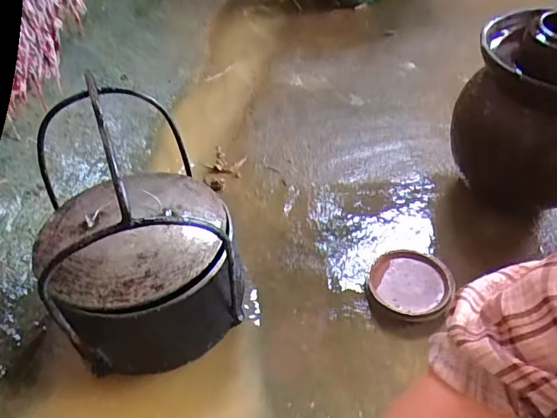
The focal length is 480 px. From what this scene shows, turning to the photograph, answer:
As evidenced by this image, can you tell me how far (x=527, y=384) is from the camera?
235mm

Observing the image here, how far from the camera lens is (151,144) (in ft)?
3.507

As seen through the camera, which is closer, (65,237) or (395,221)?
(65,237)

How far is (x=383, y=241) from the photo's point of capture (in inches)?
31.34

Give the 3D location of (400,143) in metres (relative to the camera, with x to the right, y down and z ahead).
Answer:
(0.242, -0.131, 0.954)

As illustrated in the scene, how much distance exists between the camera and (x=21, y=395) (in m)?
0.609

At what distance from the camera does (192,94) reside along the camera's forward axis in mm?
1145

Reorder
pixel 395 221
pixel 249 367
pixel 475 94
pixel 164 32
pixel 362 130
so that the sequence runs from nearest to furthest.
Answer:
pixel 249 367
pixel 475 94
pixel 395 221
pixel 362 130
pixel 164 32

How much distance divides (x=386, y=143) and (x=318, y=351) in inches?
19.32

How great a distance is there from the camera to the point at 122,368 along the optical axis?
59.5cm

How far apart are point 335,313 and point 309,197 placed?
270mm

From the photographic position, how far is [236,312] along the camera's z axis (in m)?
0.629

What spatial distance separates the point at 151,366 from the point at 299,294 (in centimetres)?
23.9

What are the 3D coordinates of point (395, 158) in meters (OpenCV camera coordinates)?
(0.227, -0.097, 0.931)

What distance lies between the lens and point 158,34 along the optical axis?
1.309 meters

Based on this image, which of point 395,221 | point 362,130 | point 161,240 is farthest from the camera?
point 362,130

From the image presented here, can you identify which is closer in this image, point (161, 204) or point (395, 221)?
point (161, 204)

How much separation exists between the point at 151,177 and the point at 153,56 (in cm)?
69.6

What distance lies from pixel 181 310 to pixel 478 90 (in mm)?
537

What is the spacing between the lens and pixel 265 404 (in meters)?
0.616

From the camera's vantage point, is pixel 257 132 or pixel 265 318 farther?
pixel 257 132

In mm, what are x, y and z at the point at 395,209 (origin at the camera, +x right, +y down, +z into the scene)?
(204, 0, 838)
